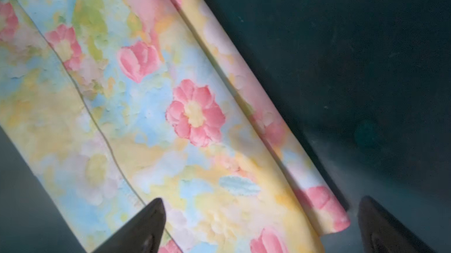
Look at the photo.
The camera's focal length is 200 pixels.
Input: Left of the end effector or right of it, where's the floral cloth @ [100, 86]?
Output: To line up with the floral cloth @ [100, 86], the gripper must shift left.
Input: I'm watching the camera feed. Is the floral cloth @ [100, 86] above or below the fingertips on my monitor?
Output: The floral cloth @ [100, 86] appears above the fingertips in the photo.
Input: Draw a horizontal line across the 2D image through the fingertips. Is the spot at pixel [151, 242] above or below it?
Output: The spot at pixel [151, 242] appears below the fingertips in the 2D image.
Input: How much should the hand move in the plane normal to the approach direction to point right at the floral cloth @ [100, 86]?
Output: The alignment correction needed for the floral cloth @ [100, 86] in the gripper frame is 129 mm to the left and 25 mm up.
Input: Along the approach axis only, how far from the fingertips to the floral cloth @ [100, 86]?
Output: Moving straight along its axis, the tool tip reaches the level of the floral cloth @ [100, 86] after 86 mm.
